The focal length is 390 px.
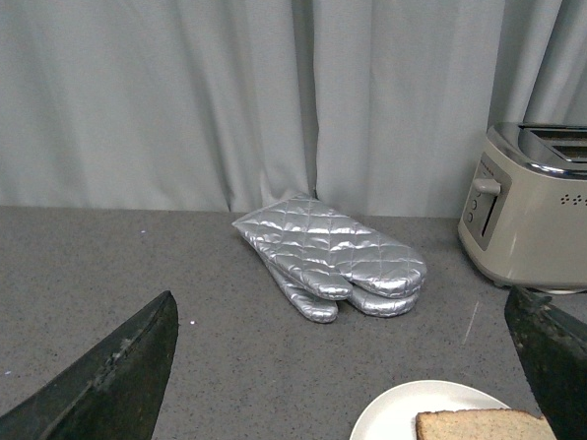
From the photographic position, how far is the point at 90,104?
60.3cm

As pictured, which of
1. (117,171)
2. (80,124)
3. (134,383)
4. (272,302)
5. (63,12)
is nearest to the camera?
(134,383)

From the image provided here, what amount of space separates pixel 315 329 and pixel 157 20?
17.94 inches

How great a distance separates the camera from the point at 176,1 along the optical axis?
20.62 inches

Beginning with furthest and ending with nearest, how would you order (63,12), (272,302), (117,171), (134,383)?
(117,171) → (63,12) → (272,302) → (134,383)

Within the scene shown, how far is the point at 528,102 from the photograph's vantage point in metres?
0.591

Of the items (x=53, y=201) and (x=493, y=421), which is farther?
(x=53, y=201)

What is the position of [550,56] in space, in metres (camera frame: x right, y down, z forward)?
(0.373, -0.237, 0.564)

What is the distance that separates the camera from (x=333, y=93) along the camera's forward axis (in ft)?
1.821

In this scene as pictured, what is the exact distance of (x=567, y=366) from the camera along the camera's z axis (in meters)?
0.077

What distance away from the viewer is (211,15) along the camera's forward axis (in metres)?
0.539

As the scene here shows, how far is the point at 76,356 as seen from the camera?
0.424 m

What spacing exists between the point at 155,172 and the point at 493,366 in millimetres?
566

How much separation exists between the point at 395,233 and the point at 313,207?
0.144 metres

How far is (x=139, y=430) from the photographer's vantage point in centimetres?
8.0

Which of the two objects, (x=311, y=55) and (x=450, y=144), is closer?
(x=311, y=55)

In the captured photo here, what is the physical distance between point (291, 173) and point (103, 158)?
0.309 meters

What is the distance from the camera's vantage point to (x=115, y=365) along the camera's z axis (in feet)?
0.234

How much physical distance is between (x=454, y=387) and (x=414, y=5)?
1.551ft

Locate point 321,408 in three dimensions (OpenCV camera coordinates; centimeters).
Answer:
(2.7, 18.4, 37.8)

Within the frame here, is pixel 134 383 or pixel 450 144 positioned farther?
pixel 450 144

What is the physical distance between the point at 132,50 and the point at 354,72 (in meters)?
0.312

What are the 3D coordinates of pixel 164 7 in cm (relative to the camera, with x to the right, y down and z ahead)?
(-17.0, -28.2, 52.5)
